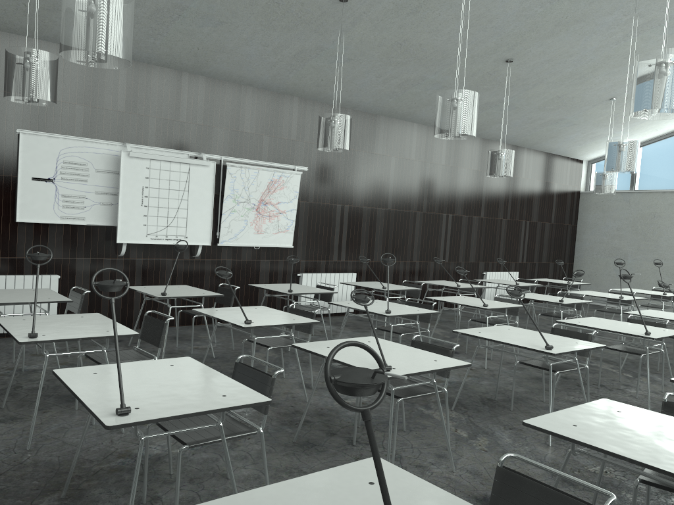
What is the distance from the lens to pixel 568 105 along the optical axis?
10.0 metres

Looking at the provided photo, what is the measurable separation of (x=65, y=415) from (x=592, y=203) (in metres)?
12.1

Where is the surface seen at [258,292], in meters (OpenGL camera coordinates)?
(-1.12, -0.56, -8.28)

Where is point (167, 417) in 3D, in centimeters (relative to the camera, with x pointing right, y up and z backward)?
(-65, -64, -225)

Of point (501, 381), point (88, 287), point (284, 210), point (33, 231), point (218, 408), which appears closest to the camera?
point (218, 408)

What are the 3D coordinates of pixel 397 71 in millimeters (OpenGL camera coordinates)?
(842, 2507, -8070)

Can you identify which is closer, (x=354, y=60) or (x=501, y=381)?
(x=501, y=381)

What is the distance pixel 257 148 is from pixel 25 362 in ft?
13.3

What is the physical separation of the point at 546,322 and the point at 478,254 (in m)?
1.99

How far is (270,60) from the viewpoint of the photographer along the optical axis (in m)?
7.39

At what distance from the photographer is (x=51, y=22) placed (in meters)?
6.10

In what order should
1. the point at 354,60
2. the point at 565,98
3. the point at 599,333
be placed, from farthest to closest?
the point at 565,98
the point at 599,333
the point at 354,60

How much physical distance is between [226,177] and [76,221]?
1932mm

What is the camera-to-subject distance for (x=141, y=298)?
724 centimetres

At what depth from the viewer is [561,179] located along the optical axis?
12.9m

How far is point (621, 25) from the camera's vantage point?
24.9 ft

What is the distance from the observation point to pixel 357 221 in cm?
931

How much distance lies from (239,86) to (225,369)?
161 inches

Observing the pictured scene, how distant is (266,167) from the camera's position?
323 inches

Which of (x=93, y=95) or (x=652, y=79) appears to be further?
(x=93, y=95)

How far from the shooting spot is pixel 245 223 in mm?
7940

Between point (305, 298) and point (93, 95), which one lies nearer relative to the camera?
point (93, 95)

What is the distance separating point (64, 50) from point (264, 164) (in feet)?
16.8
